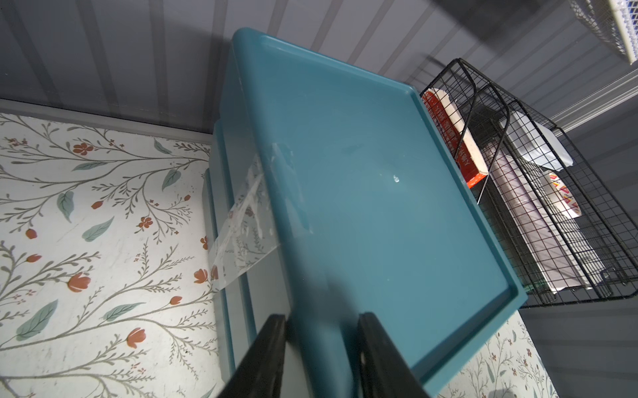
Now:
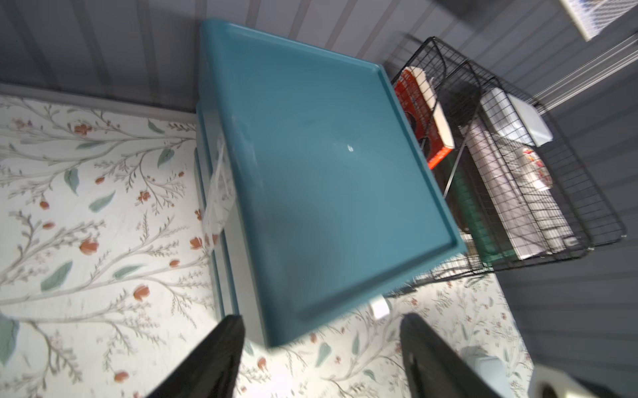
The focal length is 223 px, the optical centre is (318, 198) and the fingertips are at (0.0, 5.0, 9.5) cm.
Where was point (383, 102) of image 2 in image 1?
[421, 128]
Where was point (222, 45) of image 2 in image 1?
[257, 60]
